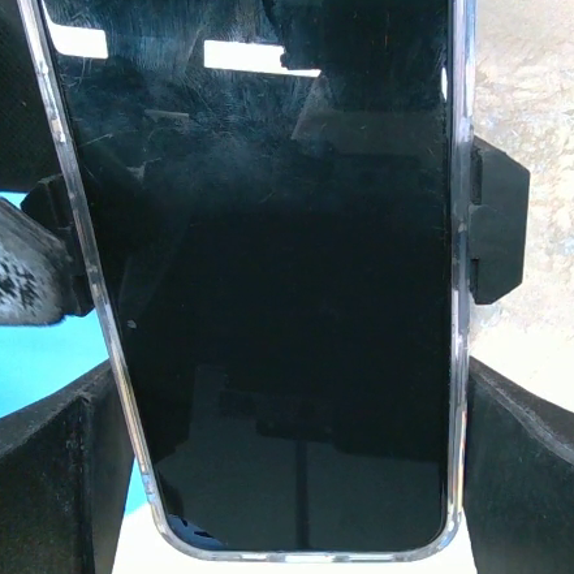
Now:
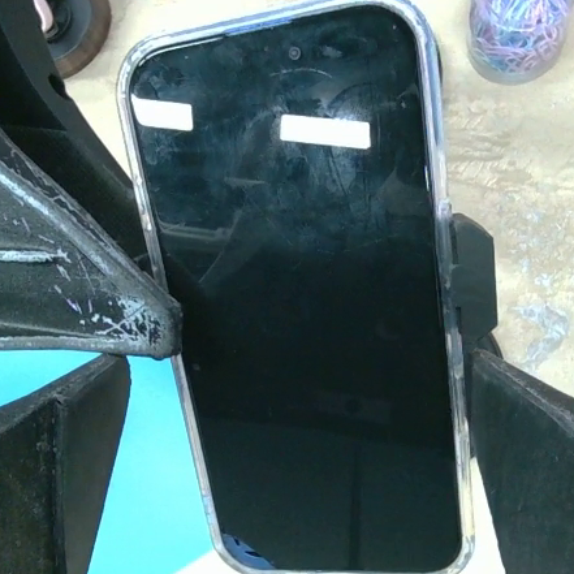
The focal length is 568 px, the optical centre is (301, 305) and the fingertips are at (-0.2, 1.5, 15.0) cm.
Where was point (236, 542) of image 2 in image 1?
[183, 522]
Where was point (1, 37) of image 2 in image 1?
out of view
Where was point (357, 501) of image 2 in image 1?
[308, 478]
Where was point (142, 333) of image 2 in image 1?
[9, 293]
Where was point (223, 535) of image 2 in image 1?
[168, 516]
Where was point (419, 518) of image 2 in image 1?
[389, 494]
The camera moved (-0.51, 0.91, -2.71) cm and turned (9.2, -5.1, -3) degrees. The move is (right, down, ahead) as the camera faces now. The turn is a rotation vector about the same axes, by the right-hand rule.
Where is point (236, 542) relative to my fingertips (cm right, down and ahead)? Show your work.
In image 1: (183, 522)
Lens distortion: small
Without the rotation = (183, 522) rotated by (-9.2, 5.1, 3) degrees = (214, 624)
Parallax in y = 624 − 542 = 82 px
Pixels from centre = 624 − 305 = 319 px
Depth = (focal length × move down − pixels from centre × move ahead) / parallax = (568 × 0.91 − 319 × (-2.71)) / 82 = (516.88 − (-864.49)) / 82 = 1381.37 / 82 = 16.8 cm
Right of the camera = (x − centre x) × depth / focal length = (236 − 301) × 16.8 / 568 = -1.9 cm
Down from the camera = (y − centre y) × depth / focal length = (542 − 305) × 16.8 / 568 = 7.0 cm
From the fingertips = (right, down, depth) − fingertips = (-1.9, 7.0, 16.8) − (-0.2, 1.5, 15.0) = (-1.7, 5.5, 1.8) cm
Is that point where the fingertips would close? no
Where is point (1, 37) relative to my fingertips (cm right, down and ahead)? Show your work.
In image 1: out of view, so can't triangulate
Depth ≈ 15.0 cm
Right of the camera = (x − centre x) × depth / focal length = (1 − 301) × 15.0 / 568 = -7.9 cm
Down from the camera = (y − centre y) × depth / focal length = (37 − 305) × 15.0 / 568 = -7.1 cm
From the fingertips = (right, down, depth) − fingertips = (-7.9, -7.1, 15.0) − (-0.2, 1.5, 15.0) = (-7.7, -8.6, 0.0) cm
Is that point where the fingertips would close? no
